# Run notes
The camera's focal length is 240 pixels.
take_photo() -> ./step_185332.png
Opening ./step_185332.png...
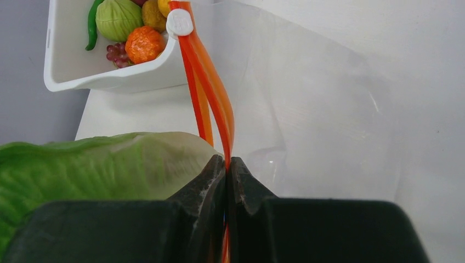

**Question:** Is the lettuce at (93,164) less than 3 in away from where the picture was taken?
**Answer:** no

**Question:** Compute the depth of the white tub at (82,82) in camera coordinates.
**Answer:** ~15 in

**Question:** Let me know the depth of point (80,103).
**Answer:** ~25 in

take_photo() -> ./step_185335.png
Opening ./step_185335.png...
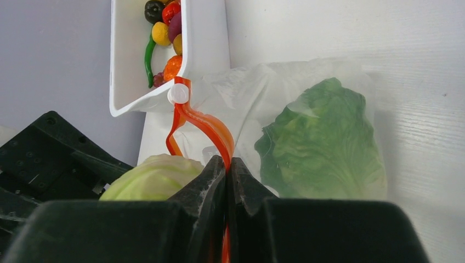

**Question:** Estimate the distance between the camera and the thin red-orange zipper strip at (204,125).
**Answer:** ~6 in

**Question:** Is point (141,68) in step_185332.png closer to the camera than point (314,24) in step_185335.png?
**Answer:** yes

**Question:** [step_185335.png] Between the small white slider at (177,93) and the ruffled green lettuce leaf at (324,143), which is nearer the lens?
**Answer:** the small white slider

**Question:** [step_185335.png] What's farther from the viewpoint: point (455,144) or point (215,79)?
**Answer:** point (215,79)

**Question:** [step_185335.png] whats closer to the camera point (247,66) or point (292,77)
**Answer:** point (292,77)

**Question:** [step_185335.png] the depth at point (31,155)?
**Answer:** ~8 in

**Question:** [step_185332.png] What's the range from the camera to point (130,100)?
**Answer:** ~21 in

